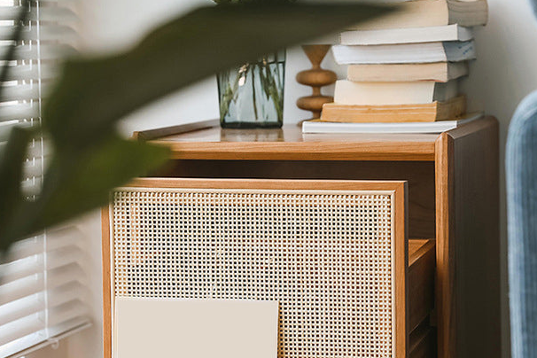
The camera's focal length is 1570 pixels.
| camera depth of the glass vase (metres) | 2.12 |
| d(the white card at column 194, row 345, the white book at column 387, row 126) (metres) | 0.39 |
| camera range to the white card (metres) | 1.84 |
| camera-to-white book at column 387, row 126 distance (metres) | 2.00 |
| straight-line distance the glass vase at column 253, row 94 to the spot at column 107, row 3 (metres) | 0.35 |
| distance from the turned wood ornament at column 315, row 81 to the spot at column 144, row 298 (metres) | 0.51 |
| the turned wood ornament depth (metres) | 2.22 |
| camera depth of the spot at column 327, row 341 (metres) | 1.83 |
